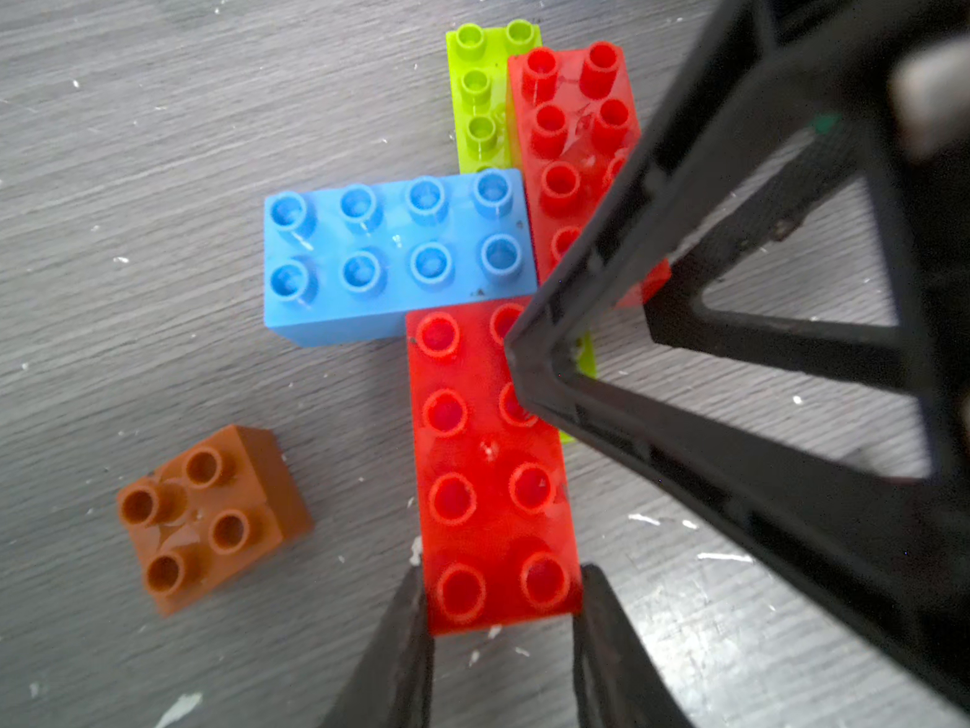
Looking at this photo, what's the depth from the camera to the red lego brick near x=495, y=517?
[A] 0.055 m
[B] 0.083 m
[B] 0.083 m
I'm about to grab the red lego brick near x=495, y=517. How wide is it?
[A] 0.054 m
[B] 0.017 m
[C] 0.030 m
[C] 0.030 m
